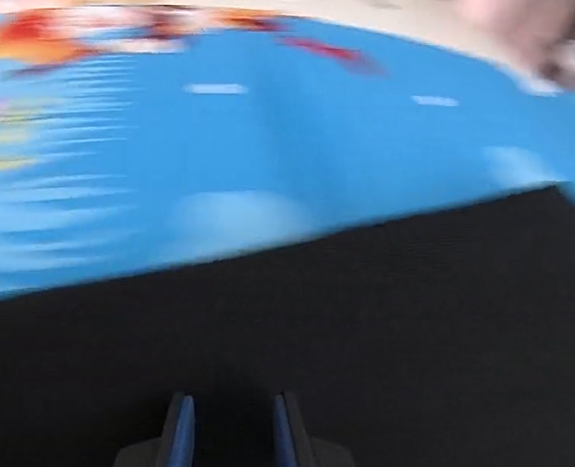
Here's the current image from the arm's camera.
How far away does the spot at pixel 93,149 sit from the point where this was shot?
203 millimeters
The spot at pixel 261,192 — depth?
198 millimeters
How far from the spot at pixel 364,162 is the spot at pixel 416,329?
113 millimeters
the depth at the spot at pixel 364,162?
231 millimeters
